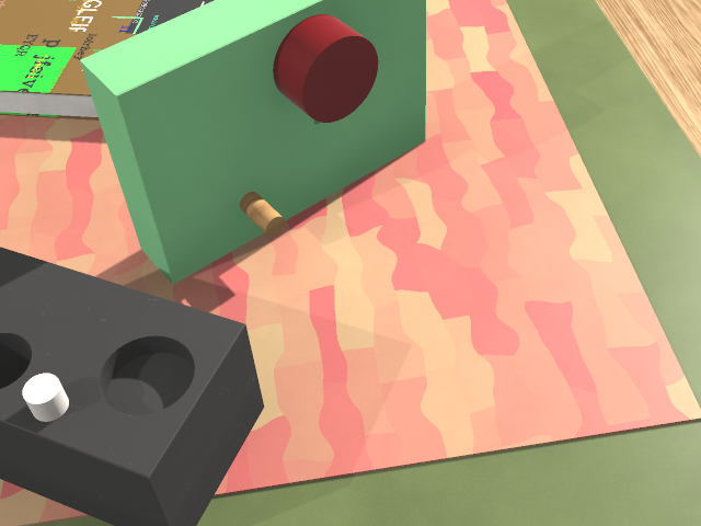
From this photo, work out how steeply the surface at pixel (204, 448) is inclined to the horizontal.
around 90 degrees

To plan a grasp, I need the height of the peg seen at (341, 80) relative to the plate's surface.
around 1 in

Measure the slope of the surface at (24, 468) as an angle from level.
around 90 degrees

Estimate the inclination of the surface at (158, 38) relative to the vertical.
around 90 degrees

